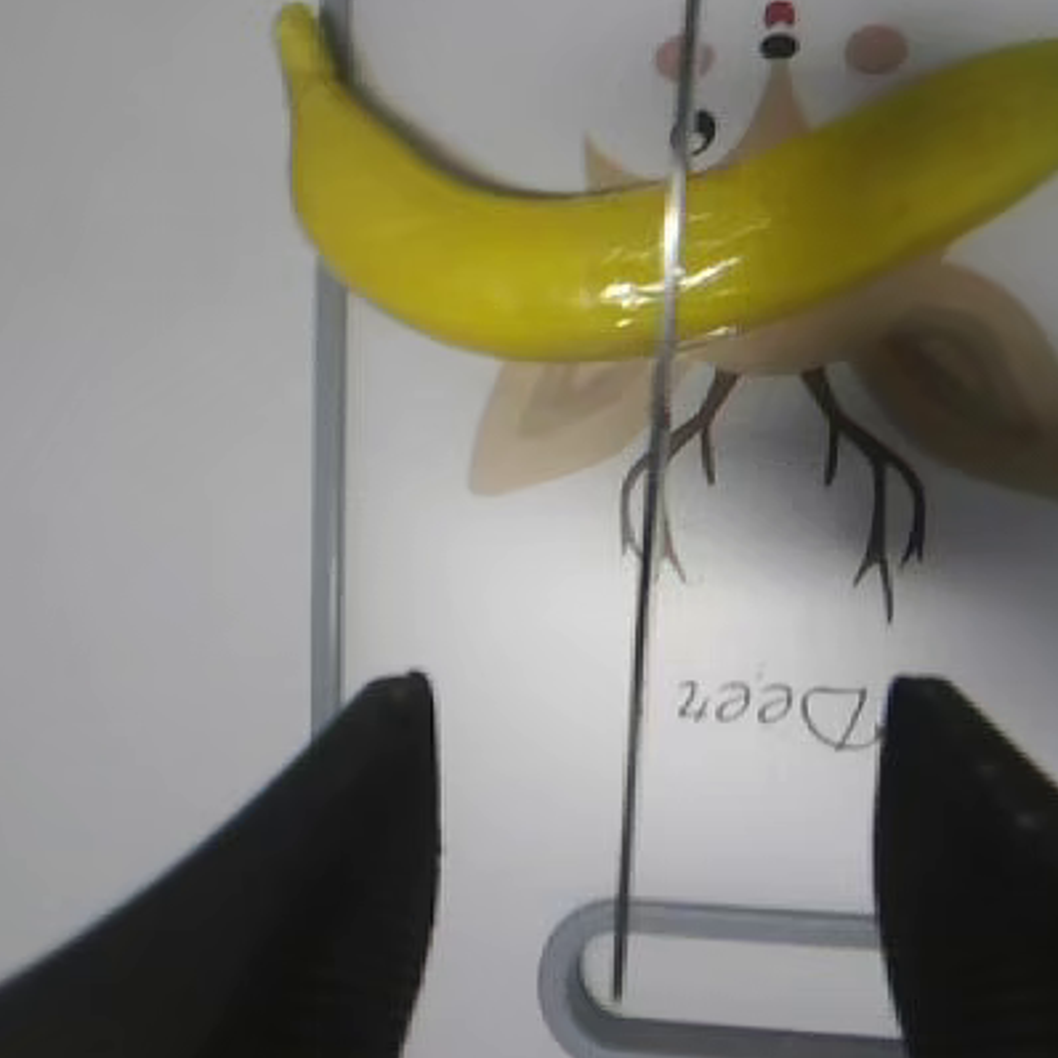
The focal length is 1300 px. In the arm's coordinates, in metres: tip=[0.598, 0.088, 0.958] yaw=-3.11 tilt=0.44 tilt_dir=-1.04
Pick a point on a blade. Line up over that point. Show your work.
Blade: pixel (660, 416)
Where the gripper would land: (811, 591)
Gap right in the picture ≈ -0.034 m
Gap up in the picture ≈ 0.040 m
Picture right, in the arm's axes = (cos(yaw), sin(yaw)) = (cos(-3.11), sin(-3.11)) = (-1.000, -0.032)
Picture up, in the arm's axes = (-sin(yaw), cos(yaw)) = (0.032, -1.000)
Move = gap right * picture right + gap up * picture up = -0.034 * (-1.000, -0.032) + 0.040 * (0.032, -1.000) = (0.035, -0.039) m
New position = tip + move = (0.598, 0.088) + (0.035, -0.039) = (0.633, 0.049) m
Length of the move = sqrt(0.035^2 + (-0.039)^2) = 0.052 m
Lined up before moving (within 0.02 m)? 0.052 >= 0.02, so no
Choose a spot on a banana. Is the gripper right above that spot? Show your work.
Banana: pixel (490, 269)
Where the gripper would land: (811, 591)
Gap right in the picture ≈ -0.063 m
Gap up in the picture ≈ 0.069 m
Picture right, in the arm's axes = (cos(yaw), sin(yaw)) = (cos(-3.11), sin(-3.11)) = (-1.000, -0.032)
Picture up, in the arm's axes = (-sin(yaw), cos(yaw)) = (0.032, -1.000)
Move = gap right * picture right + gap up * picture up = -0.063 * (-1.000, -0.032) + 0.069 * (0.032, -1.000) = (0.065, -0.067) m
New position = tip + move = (0.598, 0.088) + (0.065, -0.067) = (0.663, 0.021) m
Length of the move = sqrt(0.065^2 + (-0.067)^2) = 0.093 m
Lined up (within 0.02 m)? 0.093 >= 0.02, so no
